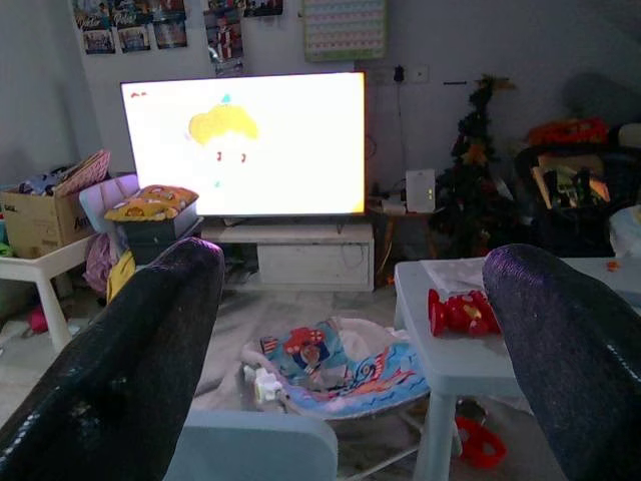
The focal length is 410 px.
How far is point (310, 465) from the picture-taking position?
419 mm

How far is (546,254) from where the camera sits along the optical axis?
0.292ft

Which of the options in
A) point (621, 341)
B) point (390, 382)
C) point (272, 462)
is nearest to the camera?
point (621, 341)

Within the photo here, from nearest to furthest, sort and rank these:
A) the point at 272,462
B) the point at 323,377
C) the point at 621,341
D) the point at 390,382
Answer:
the point at 621,341 < the point at 272,462 < the point at 390,382 < the point at 323,377

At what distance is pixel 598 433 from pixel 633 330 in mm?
17

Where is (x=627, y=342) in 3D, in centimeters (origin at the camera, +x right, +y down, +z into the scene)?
(4.7, 1.7, 6.2)

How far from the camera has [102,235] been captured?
5.649ft

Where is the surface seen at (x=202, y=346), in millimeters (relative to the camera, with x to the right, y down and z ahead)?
(-26, 26, 92)

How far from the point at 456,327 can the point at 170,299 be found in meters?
0.851

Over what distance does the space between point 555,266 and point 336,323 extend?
1.322 meters

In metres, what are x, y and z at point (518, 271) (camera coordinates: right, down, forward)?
(0.043, 0.008, 0.088)

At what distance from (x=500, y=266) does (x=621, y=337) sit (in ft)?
0.113

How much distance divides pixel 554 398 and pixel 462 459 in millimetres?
1185

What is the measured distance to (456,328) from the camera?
2.757 feet

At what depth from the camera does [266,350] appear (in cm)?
126.6

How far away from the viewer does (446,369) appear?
0.754m

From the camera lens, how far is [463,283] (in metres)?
1.041

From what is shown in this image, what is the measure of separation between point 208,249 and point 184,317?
28 millimetres

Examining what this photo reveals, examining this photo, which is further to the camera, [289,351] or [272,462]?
[289,351]

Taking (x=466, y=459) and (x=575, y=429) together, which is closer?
(x=575, y=429)

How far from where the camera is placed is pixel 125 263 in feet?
5.517

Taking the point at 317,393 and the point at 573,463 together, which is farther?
the point at 317,393

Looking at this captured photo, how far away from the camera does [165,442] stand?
2.91 inches
